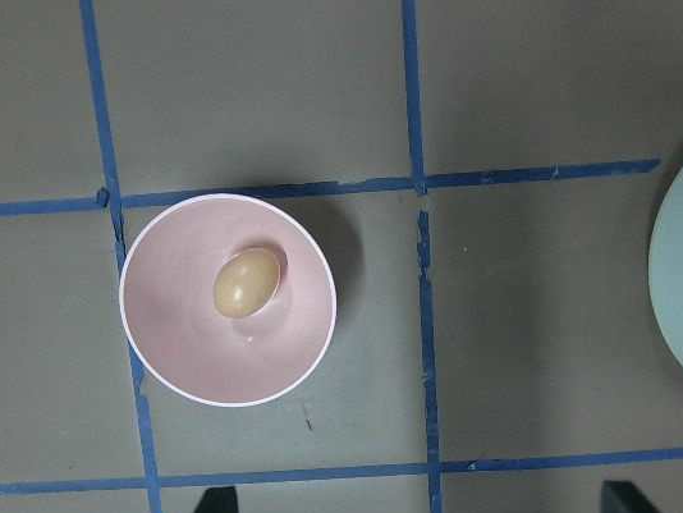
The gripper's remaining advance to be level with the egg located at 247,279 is 27.4 cm.
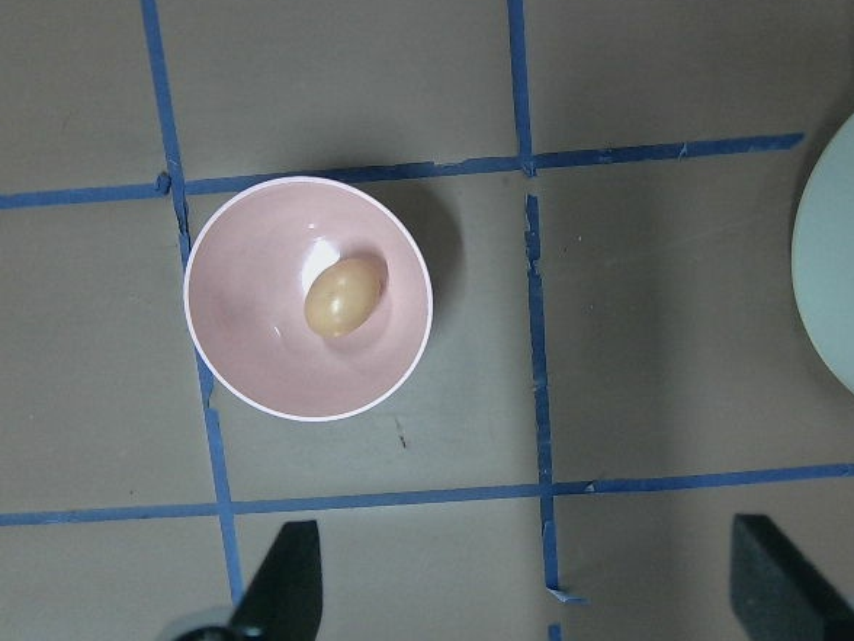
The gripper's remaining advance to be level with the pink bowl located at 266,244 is 28.9 cm.
